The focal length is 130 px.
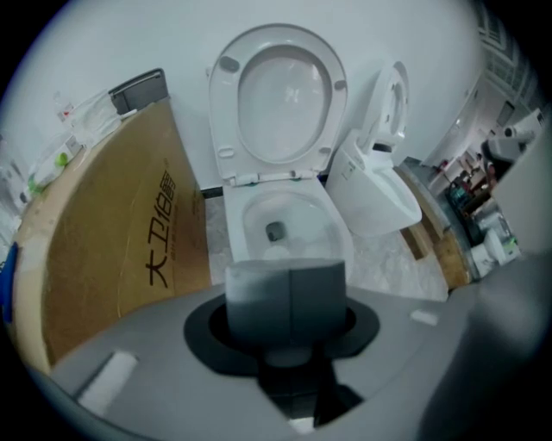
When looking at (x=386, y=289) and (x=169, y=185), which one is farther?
(x=386, y=289)

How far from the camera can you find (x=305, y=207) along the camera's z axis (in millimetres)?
492

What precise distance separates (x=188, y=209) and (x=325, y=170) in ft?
3.134

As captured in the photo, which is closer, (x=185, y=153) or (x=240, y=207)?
(x=240, y=207)

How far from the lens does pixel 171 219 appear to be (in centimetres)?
33.7

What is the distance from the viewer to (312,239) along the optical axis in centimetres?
46.8

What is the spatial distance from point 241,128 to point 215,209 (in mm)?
634

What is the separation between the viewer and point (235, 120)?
24.2cm

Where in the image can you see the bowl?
(247,225)

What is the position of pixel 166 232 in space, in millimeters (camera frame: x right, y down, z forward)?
(-308, 44, 301)

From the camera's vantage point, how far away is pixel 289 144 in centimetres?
35.1

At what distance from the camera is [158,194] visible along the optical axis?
11.08 inches

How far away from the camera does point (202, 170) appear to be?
63.5 centimetres

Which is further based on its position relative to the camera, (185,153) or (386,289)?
(386,289)

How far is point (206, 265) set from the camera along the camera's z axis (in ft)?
1.892

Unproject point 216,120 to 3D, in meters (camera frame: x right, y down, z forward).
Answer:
(-0.130, -0.208, 0.226)

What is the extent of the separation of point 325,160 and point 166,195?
0.530 m

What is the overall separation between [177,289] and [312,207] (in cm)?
50.3
